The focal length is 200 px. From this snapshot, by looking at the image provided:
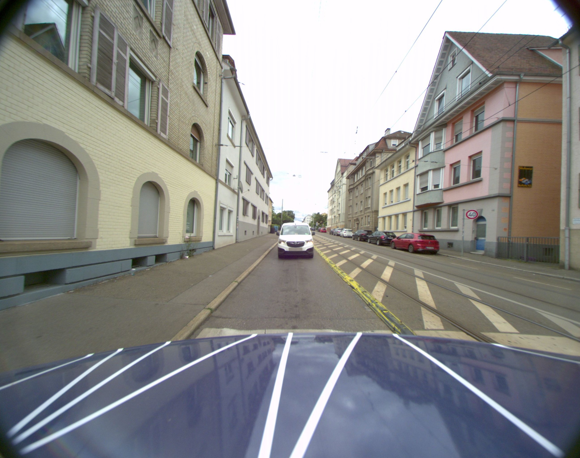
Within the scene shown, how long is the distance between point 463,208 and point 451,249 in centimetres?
325

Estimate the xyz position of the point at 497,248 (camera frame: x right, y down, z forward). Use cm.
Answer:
(1233, 101, 1214)

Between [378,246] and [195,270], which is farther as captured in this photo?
[378,246]

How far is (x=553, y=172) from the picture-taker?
480 inches

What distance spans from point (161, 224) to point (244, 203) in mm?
10008

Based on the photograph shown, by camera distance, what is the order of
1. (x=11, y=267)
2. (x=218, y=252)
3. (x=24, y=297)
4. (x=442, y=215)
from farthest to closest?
(x=442, y=215) > (x=218, y=252) > (x=24, y=297) > (x=11, y=267)

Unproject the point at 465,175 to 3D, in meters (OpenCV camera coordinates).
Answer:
(12.64, -4.01, 14.76)

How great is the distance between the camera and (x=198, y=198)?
29.8ft

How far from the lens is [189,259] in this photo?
835 cm

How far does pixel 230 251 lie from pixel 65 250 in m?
7.68

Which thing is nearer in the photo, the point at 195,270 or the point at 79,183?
the point at 79,183

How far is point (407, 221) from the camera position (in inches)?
886

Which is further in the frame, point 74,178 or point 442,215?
point 442,215

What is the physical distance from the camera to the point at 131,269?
5931 millimetres

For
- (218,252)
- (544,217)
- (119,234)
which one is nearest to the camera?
(119,234)

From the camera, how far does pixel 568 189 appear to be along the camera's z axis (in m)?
9.06

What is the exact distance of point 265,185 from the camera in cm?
2789

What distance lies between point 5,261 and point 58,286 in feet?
3.08

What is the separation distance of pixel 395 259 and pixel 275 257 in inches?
300

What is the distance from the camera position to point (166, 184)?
6.85 metres

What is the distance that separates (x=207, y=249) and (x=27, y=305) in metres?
6.86

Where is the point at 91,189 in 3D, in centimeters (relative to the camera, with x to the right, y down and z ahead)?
(-427, -90, 436)

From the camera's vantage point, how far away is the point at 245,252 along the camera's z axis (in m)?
11.6
